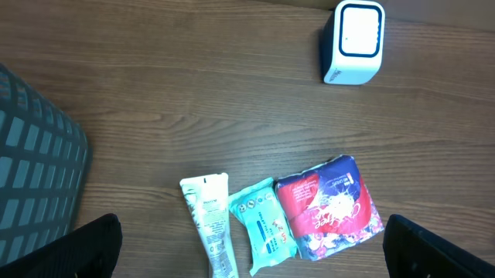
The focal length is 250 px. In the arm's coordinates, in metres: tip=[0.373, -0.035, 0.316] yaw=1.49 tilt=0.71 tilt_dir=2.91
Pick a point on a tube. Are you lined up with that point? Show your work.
Tube: at (205, 188)
Going straight down, the gripper lands at: (223, 207)
Gap right in the image ≈ -0.029 m
Gap up in the image ≈ 0.028 m
Image right, in the arm's axes = (cos(yaw), sin(yaw)) = (cos(1.49), sin(1.49)) = (0.081, 0.997)
Image up, in the arm's axes = (-sin(yaw), cos(yaw)) = (-0.997, 0.081)
Move = gap right × image right + gap up × image up = -0.029 × (0.081, 0.997) + 0.028 × (-0.997, 0.081) = (-0.030, -0.027) m
Goal = tip + move = (0.373, -0.035) + (-0.030, -0.027) = (0.343, -0.062) m
Distance to move = √((-0.030)² + (-0.027)²) = 0.040 m
Lined up (within 0.02 m)? 0.040 ≥ 0.02, so no
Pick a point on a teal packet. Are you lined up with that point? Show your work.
Teal packet: at (255, 207)
Going straight down, the gripper lands at: (223, 207)
Gap right in the image ≈ 0.049 m
Gap up in the image ≈ 0.000 m
Image right, in the arm's axes = (cos(yaw), sin(yaw)) = (cos(1.49), sin(1.49)) = (0.081, 0.997)
Image up, in the arm's axes = (-sin(yaw), cos(yaw)) = (-0.997, 0.081)
Move = gap right × image right + gap up × image up = 0.049 × (0.081, 0.997) + 0.000 × (-0.997, 0.081) = (0.004, 0.049) m
Goal = tip + move = (0.373, -0.035) + (0.004, 0.049) = (0.377, 0.014) m
Distance to move = √(0.004² + 0.049²) = 0.049 m
Lined up (within 0.02 m)? 0.049 ≥ 0.02, so no
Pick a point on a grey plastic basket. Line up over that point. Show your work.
Grey plastic basket: at (45, 150)
Going straight down, the gripper lands at: (223, 207)
Gap right in the image ≈ -0.196 m
Gap up in the image ≈ 0.059 m
Image right, in the arm's axes = (cos(yaw), sin(yaw)) = (cos(1.49), sin(1.49)) = (0.081, 0.997)
Image up, in the arm's axes = (-sin(yaw), cos(yaw)) = (-0.997, 0.081)
Move = gap right × image right + gap up × image up = -0.196 × (0.081, 0.997) + 0.059 × (-0.997, 0.081) = (-0.075, -0.191) m
Goal = tip + move = (0.373, -0.035) + (-0.075, -0.191) = (0.298, -0.226) m
Distance to move = √((-0.075)² + (-0.191)²) = 0.205 m
Lined up before moving (within 0.02 m)? 0.205 ≥ 0.02, so no
